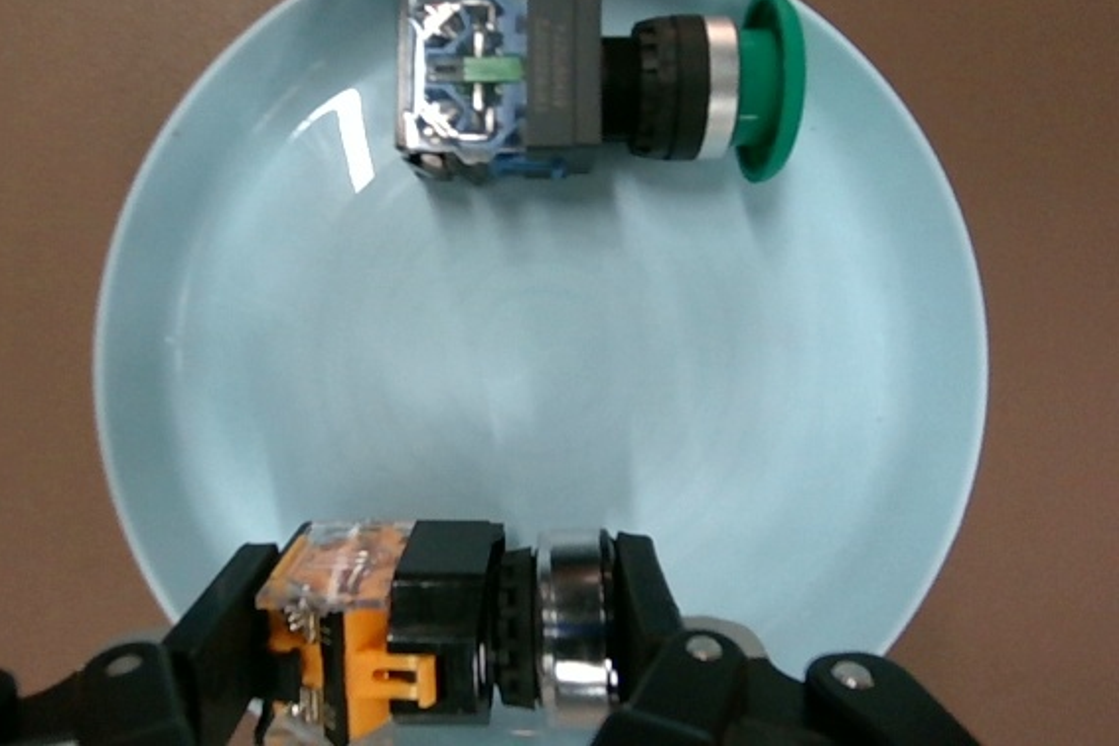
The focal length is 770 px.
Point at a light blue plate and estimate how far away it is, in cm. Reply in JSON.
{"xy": [717, 366], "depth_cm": 17.5}
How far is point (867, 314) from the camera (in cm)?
17.3
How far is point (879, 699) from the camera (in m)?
0.097
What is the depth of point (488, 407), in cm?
17.4
